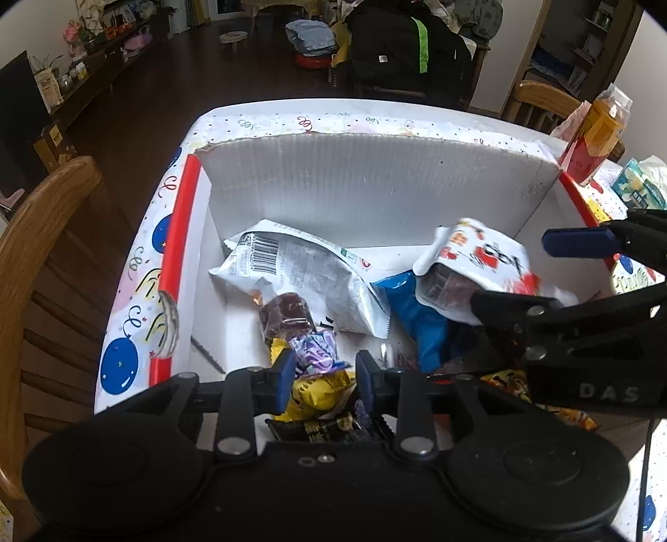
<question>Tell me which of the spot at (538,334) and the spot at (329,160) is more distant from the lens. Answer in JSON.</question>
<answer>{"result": "spot at (329,160)"}</answer>
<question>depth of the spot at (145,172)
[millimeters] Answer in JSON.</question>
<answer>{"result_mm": 1315}</answer>
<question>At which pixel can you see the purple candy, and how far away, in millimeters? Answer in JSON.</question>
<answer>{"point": [315, 352], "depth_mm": 180}</answer>
